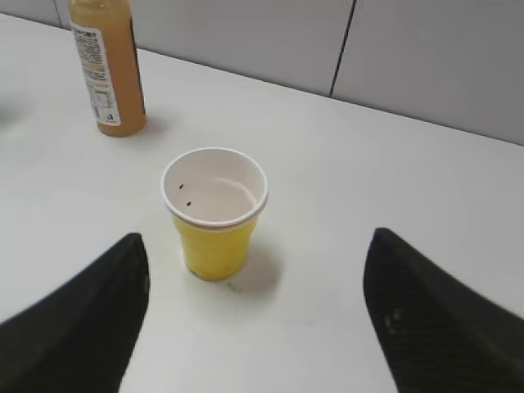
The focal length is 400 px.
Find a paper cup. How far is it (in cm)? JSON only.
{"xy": [214, 186], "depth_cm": 30.3}
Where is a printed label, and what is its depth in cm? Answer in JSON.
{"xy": [88, 37], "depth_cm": 33.6}
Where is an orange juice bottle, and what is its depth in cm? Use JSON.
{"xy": [101, 22], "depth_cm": 33.1}
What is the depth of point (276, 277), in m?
0.312
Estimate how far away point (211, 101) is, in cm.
46.9
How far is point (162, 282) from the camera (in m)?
0.301
